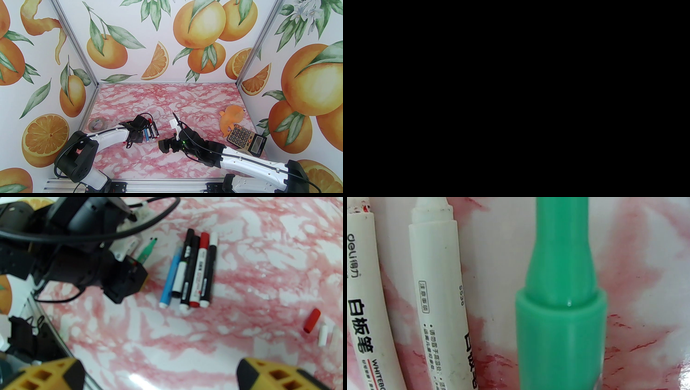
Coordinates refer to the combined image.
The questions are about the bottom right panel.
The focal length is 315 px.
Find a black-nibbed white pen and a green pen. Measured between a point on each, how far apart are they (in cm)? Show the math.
Black-nibbed white pen: pixel (438, 282), depth ≈ 8.1 cm
Green pen: pixel (558, 300), depth ≈ 4.4 cm
Gap in the image plane ≈ 3.3 cm
Depth gap = 8.1 - 4.4 = 3.7 cm
Total distance = √(gap in the image plane² + depth gap²) = √(3.3² + 3.7²) = 5.0 cm
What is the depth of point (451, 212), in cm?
8.4
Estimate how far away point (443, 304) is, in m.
0.08
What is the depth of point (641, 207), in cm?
8.3
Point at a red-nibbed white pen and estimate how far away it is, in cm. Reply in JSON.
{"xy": [364, 300], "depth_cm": 8.6}
